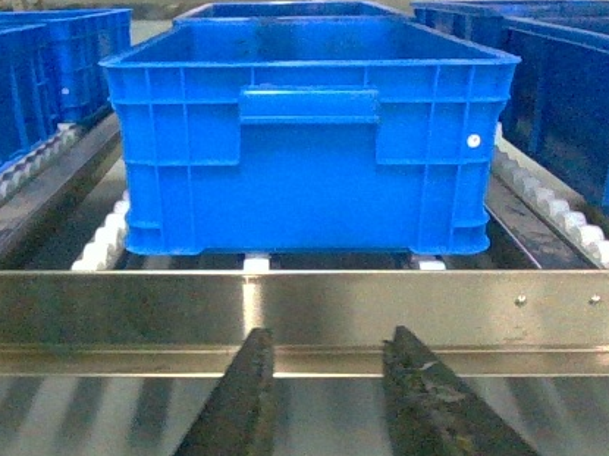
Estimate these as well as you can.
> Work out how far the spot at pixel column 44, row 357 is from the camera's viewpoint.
46.8 centimetres
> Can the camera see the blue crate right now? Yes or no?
Yes
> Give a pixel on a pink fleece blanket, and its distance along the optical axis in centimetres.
No pink fleece blanket in view
